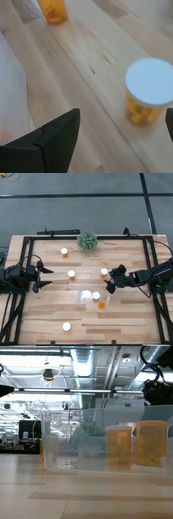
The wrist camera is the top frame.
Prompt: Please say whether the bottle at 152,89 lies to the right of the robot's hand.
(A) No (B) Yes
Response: (B)

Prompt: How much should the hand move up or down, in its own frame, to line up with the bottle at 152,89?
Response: up 12 millimeters

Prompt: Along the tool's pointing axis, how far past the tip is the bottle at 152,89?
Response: 20 millimeters

